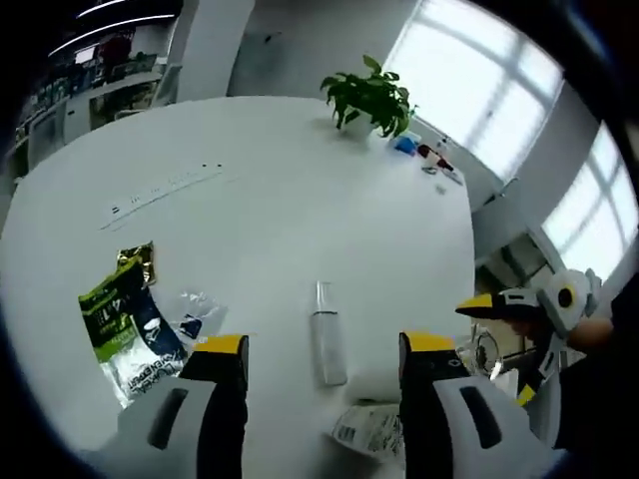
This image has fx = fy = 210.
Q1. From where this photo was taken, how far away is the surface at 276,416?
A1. 6.0 in.

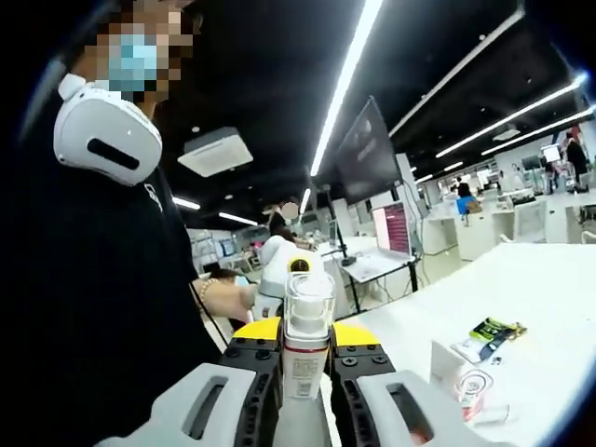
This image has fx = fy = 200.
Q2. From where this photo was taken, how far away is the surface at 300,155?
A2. 155.4 in.

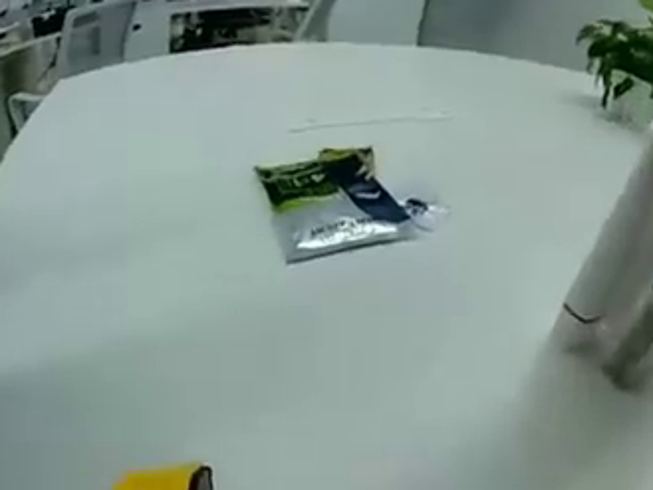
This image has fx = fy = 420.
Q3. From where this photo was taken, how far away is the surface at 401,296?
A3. 12.1 in.

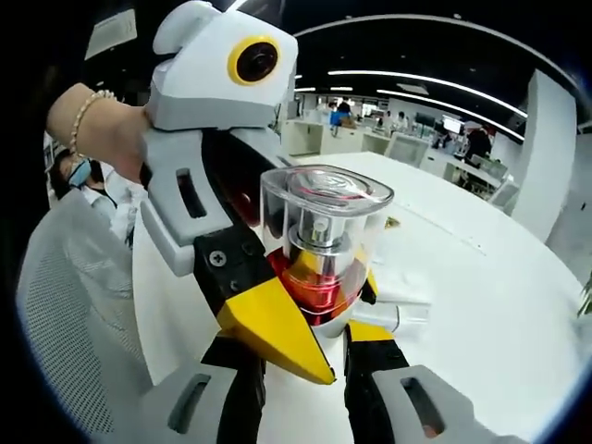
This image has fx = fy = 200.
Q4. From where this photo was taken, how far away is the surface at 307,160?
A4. 29.7 in.

